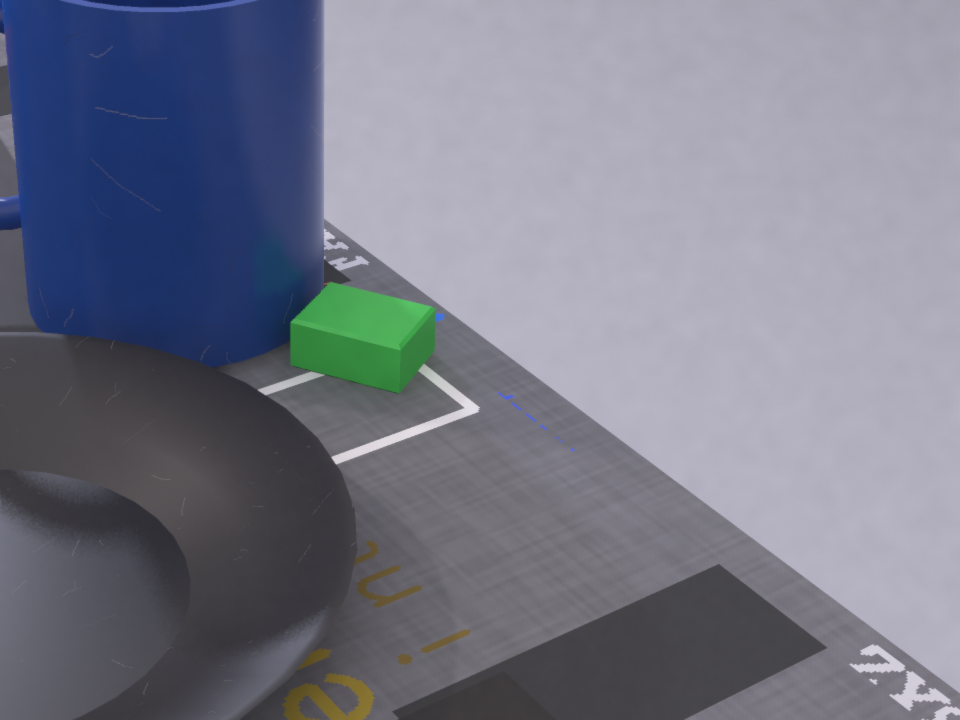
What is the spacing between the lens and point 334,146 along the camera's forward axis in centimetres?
259.2

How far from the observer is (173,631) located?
0.486m

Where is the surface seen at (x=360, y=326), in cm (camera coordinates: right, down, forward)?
(-3.4, -1.0, 58.5)

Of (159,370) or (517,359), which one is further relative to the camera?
(517,359)

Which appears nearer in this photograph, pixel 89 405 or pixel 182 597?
pixel 182 597

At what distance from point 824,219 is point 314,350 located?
195.5 centimetres

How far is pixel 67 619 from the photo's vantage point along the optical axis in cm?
48.9

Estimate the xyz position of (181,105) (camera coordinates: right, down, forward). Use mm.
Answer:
(-80, -68, 544)

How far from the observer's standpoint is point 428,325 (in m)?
0.594

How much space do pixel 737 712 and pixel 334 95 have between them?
7.550 feet

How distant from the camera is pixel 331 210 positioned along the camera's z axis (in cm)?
244.5

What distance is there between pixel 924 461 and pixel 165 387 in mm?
1590

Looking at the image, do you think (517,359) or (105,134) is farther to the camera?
(517,359)

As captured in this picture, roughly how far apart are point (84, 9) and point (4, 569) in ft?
0.481

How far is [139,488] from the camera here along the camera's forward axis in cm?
53.2

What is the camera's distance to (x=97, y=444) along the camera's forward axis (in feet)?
1.783

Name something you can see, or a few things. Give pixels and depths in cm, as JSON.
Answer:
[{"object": "block", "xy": [363, 337], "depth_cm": 58.0}]

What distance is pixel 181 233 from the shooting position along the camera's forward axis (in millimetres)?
565
